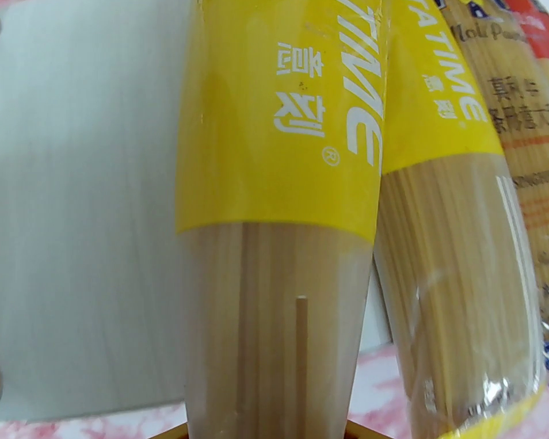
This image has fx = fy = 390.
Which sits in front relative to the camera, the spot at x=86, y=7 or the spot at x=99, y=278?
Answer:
the spot at x=99, y=278
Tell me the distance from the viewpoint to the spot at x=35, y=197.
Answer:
12.6 centimetres
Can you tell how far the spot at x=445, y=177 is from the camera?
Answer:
13.8 centimetres
